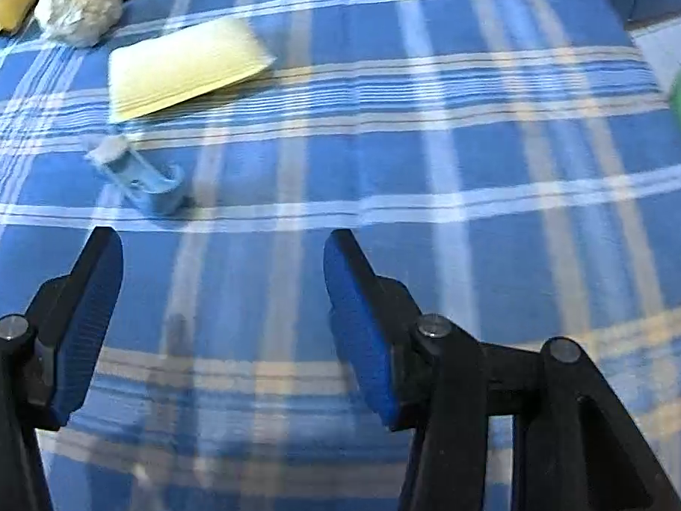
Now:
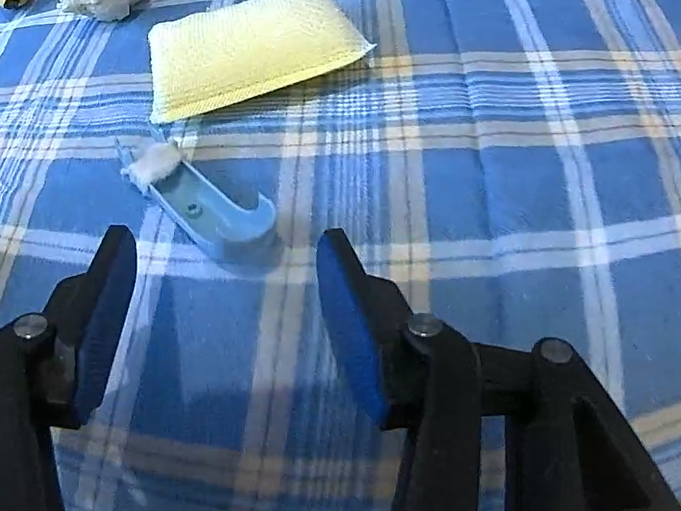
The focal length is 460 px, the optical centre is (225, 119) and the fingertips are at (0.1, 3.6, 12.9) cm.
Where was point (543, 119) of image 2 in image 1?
[416, 110]
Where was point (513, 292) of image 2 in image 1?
[370, 239]
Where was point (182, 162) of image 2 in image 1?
[127, 150]
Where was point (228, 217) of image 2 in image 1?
[157, 185]
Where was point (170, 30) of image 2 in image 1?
[125, 53]
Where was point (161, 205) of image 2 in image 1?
[113, 181]
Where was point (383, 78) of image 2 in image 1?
[286, 85]
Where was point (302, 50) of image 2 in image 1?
[221, 65]
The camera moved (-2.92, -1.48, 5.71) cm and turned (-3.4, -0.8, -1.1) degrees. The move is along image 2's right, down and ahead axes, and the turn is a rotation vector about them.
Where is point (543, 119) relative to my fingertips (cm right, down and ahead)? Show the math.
Same point in image 1: (416, 110)
Lens distortion: too large to triangulate
Depth by eye ≈ 14.6 cm
Right of the camera ≈ 12.2 cm
Down from the camera ≈ 0.0 cm
Offset = (right, down, depth) - fingertips = (12.2, 0.0, 14.6) - (0.1, 3.6, 12.9) = (12.1, -3.6, 1.7) cm
Between the fingers? no
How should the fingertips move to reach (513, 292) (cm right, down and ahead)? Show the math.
Same point in image 1: (370, 239)
Lens distortion: too large to triangulate
Depth by eye ≈ 11.3 cm
Right of the camera ≈ 8.8 cm
Down from the camera ≈ 5.3 cm
Offset = (right, down, depth) - fingertips = (8.8, 5.3, 11.3) - (0.1, 3.6, 12.9) = (8.7, 1.7, -1.6) cm
Between the fingers? no
